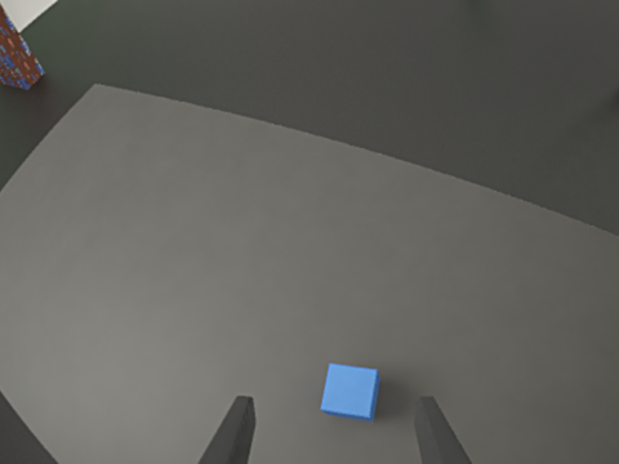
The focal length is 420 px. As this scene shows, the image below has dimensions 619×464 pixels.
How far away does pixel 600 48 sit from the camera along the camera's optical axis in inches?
59.35

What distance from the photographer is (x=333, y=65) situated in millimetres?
1700

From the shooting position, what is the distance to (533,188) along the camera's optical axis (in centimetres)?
119.4

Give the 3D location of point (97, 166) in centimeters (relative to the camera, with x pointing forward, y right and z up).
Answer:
(62.2, -35.0, 10.6)

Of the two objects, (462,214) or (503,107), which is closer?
(462,214)

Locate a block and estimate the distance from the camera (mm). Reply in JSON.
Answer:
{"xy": [351, 392], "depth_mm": 332}

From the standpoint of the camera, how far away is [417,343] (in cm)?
38.3

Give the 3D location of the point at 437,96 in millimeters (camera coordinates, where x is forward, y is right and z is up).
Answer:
(1486, 485, 523)

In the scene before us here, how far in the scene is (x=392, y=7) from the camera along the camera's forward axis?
6.236ft

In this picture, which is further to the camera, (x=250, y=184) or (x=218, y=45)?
(x=218, y=45)

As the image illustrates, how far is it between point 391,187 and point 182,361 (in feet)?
1.013

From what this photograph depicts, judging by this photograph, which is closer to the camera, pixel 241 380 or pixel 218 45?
pixel 241 380

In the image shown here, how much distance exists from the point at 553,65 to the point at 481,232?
154.2cm

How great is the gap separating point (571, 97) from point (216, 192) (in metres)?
1.510

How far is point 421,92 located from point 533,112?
1.451 feet

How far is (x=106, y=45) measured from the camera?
7.697 feet

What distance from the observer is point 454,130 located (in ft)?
4.523

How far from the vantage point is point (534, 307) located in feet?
1.226
